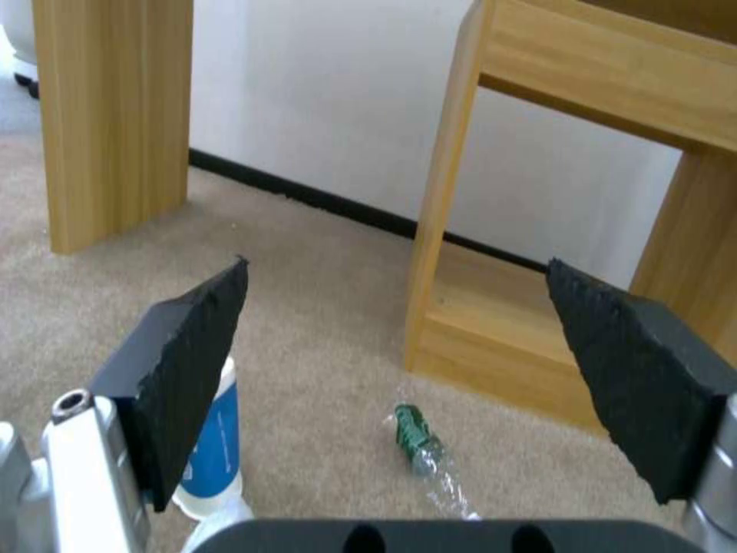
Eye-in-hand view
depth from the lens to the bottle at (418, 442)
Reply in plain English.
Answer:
Estimated at 0.484 metres.
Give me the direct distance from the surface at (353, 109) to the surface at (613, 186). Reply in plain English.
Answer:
About 0.839 metres, straight-line.
